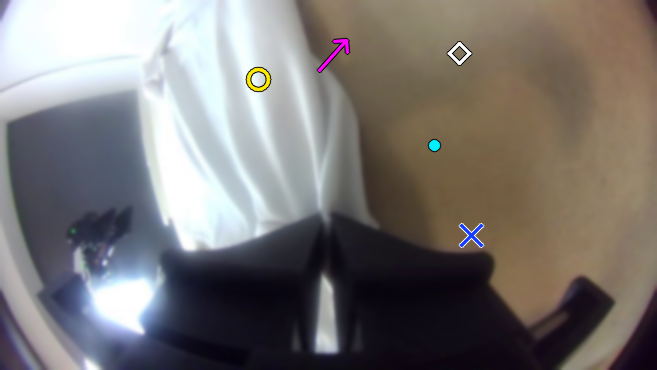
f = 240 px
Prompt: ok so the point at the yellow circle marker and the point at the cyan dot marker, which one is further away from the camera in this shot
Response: The point at the yellow circle marker

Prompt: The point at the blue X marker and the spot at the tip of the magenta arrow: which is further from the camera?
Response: The spot at the tip of the magenta arrow

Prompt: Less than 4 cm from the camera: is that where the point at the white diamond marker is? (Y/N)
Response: N

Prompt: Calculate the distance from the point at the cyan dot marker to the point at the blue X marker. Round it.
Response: 5 cm

